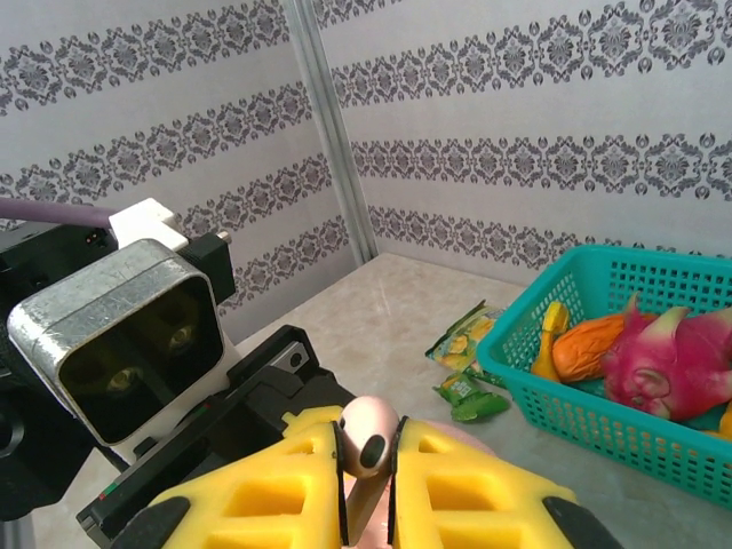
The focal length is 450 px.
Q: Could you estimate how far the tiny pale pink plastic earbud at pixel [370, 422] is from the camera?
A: 8.5 centimetres.
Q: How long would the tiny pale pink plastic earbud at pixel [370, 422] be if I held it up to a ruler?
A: 1.5 centimetres.
